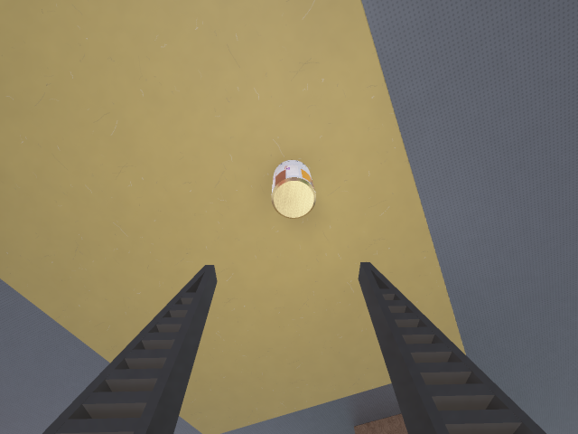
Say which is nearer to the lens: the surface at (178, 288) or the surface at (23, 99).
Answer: The surface at (23, 99) is in front.
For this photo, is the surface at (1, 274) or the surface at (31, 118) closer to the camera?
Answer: The closer one is the surface at (31, 118).
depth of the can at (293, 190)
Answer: The can at (293, 190) sits about 429 mm away.
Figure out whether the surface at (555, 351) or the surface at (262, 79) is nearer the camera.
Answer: The nearer one is the surface at (262, 79).
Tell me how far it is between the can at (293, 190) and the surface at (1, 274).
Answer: I get 737 mm.
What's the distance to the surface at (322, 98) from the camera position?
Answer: About 468 mm from the camera.
